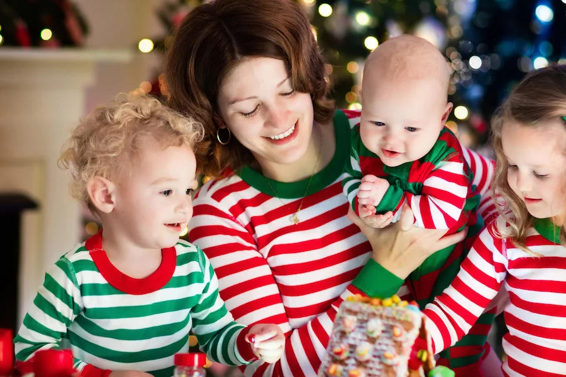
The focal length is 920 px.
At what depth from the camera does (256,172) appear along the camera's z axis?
193 cm

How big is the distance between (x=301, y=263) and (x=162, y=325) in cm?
33

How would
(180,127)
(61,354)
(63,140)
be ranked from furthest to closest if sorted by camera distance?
(63,140)
(180,127)
(61,354)

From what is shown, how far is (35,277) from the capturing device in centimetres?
371

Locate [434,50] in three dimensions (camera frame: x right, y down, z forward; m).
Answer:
(0.30, -0.27, 1.80)

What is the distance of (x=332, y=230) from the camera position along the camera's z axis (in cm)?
189

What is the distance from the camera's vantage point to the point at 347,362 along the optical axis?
1.36m

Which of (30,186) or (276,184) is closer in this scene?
(276,184)

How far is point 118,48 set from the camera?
4.81m

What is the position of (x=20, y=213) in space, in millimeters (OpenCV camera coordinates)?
(-1016, 97, 3591)

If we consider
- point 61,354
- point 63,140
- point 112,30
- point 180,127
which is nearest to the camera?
point 61,354

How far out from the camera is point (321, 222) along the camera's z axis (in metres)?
1.89

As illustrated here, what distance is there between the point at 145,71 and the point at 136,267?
131 inches

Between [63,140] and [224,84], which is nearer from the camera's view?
[224,84]

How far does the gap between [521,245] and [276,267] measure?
1.64 ft

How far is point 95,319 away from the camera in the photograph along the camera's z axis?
1.65 metres

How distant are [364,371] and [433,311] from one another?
1.26 ft

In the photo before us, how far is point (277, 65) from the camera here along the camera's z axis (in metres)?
1.78

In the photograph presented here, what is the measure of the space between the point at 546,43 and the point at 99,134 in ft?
9.49

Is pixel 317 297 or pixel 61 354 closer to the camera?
pixel 61 354

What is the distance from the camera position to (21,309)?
3.66 meters

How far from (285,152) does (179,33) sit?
34 cm

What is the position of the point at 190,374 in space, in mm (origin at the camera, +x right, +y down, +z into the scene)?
(-139, 280, 1393)
